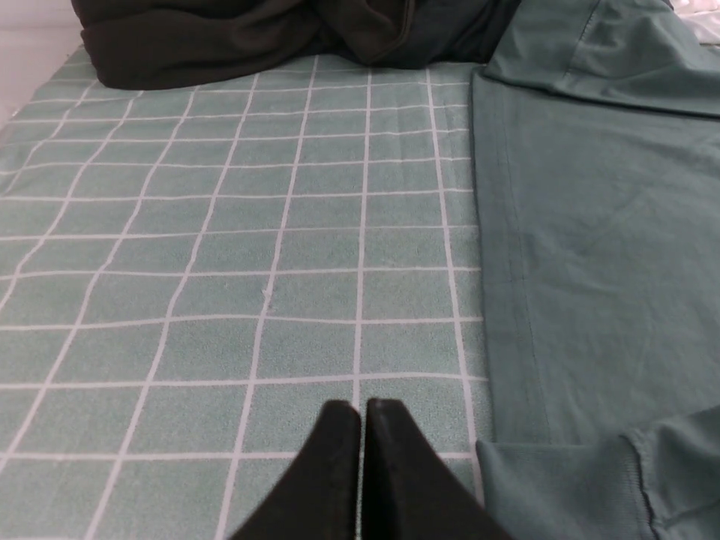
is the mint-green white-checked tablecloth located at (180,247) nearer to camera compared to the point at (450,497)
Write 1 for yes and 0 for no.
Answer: 0
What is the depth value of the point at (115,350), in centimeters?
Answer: 33 cm
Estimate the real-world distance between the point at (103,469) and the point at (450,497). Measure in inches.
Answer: 9 in
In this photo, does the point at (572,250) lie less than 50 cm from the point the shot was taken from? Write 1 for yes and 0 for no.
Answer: 1
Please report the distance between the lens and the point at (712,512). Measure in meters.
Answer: 0.25 m
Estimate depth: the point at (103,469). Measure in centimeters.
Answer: 28 cm
